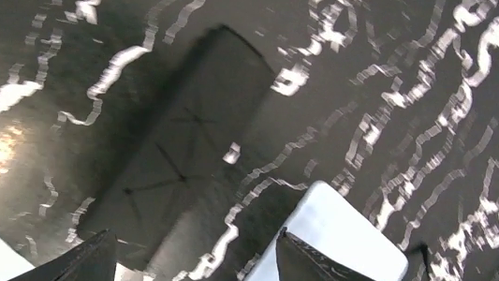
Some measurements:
the flat black case at (x=181, y=152) L-R distance from jaws (centimeters)	1.1 to the left
the flat black case at (x=181, y=152) ahead of fingertips along the approach axis (centimeters)	8.7
